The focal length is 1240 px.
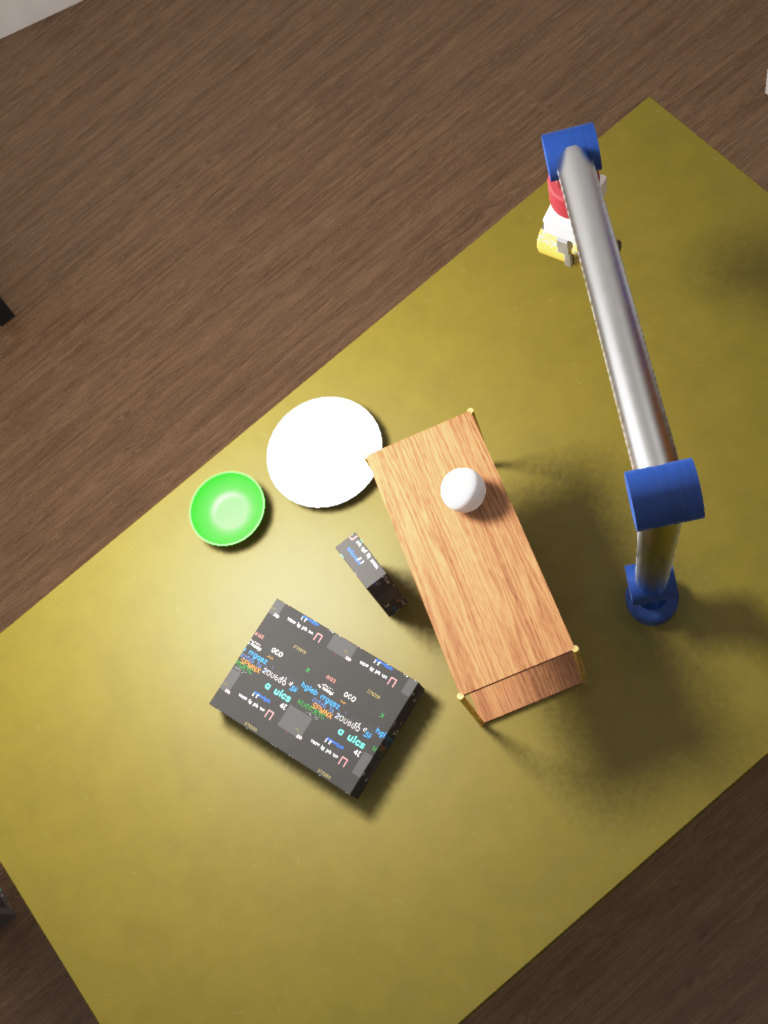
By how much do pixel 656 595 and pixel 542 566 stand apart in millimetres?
241

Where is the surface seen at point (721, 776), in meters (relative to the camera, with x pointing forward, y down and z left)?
(1.893, 0.402, -0.513)

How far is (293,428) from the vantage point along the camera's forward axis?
7.327ft

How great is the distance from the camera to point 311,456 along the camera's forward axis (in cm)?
221.7

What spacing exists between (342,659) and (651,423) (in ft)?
2.83

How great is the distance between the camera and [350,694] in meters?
2.00

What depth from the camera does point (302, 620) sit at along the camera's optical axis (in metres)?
2.06

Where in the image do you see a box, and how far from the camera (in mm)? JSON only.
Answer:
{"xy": [371, 574], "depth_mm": 1937}

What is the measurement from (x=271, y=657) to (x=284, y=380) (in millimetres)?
1373

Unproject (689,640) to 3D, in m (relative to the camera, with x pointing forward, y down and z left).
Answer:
(1.972, 0.204, -0.484)

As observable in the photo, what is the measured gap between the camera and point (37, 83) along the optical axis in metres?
3.82

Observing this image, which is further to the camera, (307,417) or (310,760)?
(307,417)

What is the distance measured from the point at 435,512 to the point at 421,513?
2.2 centimetres

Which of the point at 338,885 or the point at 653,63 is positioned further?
the point at 653,63

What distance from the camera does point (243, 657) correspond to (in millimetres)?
2060

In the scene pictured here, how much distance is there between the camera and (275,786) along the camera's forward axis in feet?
6.67

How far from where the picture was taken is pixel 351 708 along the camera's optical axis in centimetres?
199.3

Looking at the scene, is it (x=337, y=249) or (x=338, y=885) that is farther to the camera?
(x=337, y=249)
